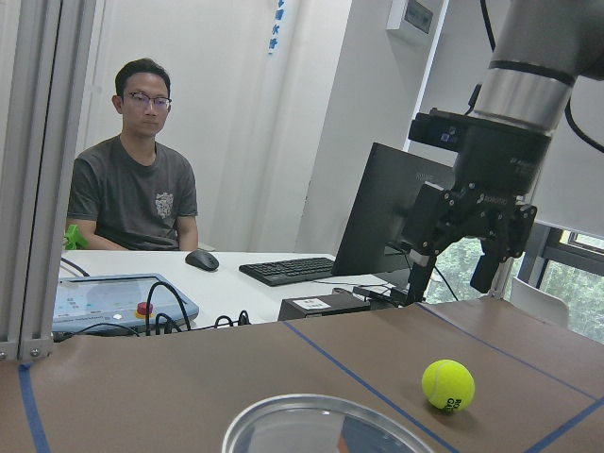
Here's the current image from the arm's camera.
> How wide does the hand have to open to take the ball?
about 2.7 inches
